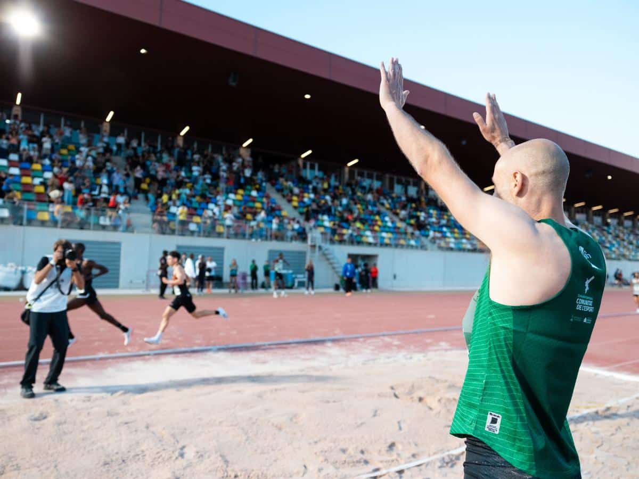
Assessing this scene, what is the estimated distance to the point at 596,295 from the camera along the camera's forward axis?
177 centimetres

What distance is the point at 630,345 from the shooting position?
11.6 meters

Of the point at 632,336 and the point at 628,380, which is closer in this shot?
the point at 628,380

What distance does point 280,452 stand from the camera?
14.3ft

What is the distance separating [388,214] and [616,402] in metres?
30.0

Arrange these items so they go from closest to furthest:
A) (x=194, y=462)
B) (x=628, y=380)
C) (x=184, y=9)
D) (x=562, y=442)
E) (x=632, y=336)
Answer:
(x=562, y=442)
(x=194, y=462)
(x=628, y=380)
(x=632, y=336)
(x=184, y=9)

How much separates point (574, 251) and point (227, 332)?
1046 cm

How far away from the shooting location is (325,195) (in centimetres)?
3450

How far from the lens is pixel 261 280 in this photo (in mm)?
26516

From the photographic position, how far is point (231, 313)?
1530 cm

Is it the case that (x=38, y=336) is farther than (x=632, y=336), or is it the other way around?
(x=632, y=336)

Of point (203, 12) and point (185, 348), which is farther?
point (203, 12)

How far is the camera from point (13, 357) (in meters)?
8.36

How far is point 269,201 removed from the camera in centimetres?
2997

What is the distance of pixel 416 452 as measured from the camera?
4477 mm

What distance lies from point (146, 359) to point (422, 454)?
538 cm

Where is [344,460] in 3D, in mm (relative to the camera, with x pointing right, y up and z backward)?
(207, -1845, -4242)

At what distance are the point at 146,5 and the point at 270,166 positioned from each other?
18.3 metres

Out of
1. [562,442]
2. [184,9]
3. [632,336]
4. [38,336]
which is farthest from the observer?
[184,9]

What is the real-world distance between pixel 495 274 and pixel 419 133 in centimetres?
55

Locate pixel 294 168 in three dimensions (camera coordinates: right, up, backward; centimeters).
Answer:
(-176, 502, -3609)

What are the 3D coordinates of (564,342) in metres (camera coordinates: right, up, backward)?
(0.81, -0.34, -1.69)

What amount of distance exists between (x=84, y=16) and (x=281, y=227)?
13440 millimetres
